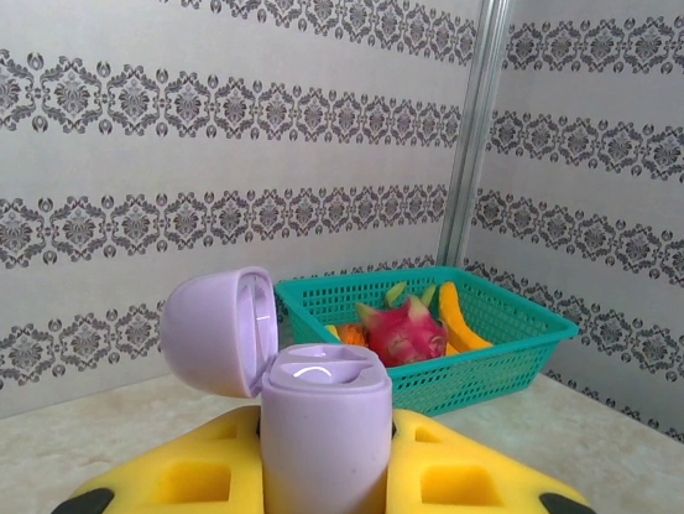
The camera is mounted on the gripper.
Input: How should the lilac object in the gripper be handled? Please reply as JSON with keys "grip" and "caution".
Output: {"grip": "hold the lower body gently but firmly", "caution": "avoid straining the hinge of the open lid"}
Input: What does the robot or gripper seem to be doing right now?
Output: It seems to be holding an open lilac case, perhaps to move it or close its lid.
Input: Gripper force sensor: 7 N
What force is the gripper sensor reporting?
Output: The gripper force sensor reports 7 N.
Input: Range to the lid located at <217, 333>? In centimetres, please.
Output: 7.2
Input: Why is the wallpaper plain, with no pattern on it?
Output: It isn't plain; it has dark ornamental bands.
